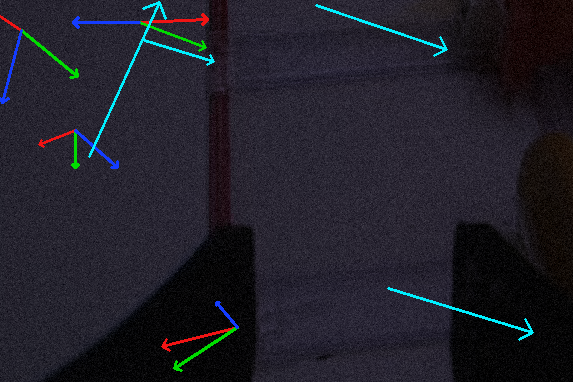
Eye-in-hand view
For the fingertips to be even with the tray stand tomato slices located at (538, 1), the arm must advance 0.256 metres.
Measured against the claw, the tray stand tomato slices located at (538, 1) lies right.
